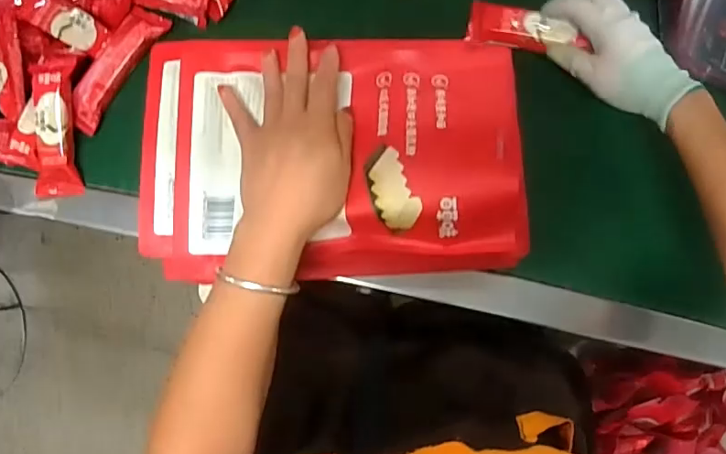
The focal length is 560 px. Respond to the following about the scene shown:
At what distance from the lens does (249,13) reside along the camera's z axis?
0.531 m

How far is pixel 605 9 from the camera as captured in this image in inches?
17.01

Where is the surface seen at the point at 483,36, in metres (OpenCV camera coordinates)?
(0.111, -0.176, 0.487)

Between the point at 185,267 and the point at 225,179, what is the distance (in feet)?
0.275

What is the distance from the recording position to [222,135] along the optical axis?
47.6cm

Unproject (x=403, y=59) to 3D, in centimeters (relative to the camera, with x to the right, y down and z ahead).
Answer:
(3.6, -14.7, 47.9)

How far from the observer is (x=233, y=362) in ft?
1.219

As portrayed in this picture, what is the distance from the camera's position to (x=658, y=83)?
420 mm

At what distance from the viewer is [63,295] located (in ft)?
3.762

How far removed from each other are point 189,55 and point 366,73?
161 mm

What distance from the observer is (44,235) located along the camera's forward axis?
1154 mm

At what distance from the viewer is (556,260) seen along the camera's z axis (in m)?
0.505

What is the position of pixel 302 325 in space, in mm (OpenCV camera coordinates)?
(-63, 103, 581)

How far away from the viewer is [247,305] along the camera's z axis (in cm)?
38.8
